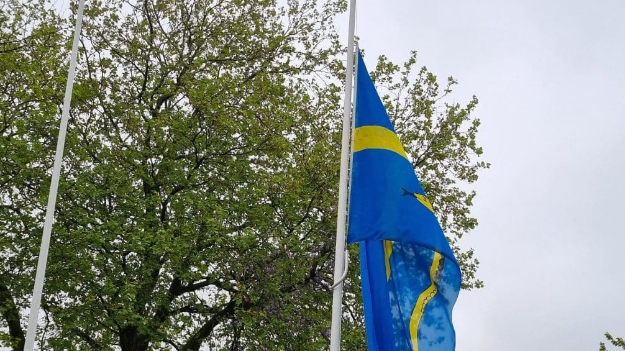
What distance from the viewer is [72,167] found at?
864 inches

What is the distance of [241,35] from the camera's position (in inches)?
940

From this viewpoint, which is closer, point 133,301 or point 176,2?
point 133,301

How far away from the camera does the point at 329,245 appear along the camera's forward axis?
21.4m

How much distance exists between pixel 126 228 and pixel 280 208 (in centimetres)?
400

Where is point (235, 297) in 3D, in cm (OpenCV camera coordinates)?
(-191, 303, 2106)

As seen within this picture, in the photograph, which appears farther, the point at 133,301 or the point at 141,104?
the point at 141,104

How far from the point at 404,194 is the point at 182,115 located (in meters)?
11.4

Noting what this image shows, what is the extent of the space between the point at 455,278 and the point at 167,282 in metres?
10.8

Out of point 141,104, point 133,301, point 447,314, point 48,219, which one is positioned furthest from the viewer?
point 141,104

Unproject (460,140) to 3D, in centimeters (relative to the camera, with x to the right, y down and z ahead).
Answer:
(414, -97, 2383)

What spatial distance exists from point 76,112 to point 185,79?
3032 mm

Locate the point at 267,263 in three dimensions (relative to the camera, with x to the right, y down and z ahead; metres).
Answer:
(-1.09, 2.14, 20.65)

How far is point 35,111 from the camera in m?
20.9

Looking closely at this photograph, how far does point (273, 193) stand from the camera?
860 inches

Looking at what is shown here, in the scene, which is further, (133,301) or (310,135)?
(310,135)

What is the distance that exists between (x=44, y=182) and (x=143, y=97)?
397cm

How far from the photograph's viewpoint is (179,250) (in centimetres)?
1915

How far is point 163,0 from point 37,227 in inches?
287

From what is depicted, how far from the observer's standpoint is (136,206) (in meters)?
20.5

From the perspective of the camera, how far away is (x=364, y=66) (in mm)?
12973

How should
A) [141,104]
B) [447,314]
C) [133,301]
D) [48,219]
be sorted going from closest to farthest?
1. [447,314]
2. [48,219]
3. [133,301]
4. [141,104]

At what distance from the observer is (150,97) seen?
23291mm
